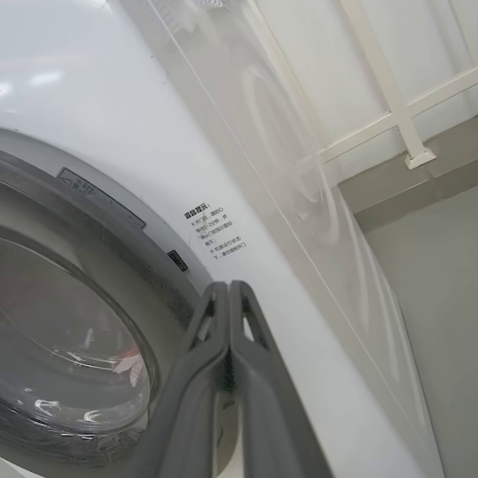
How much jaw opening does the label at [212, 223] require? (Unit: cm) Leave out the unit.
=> 3.0
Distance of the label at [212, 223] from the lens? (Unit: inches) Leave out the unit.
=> 11.0
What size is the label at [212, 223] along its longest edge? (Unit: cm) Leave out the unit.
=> 4.5
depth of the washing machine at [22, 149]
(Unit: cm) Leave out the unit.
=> 26.6
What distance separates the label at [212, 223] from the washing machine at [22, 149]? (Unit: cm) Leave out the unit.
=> 14.7
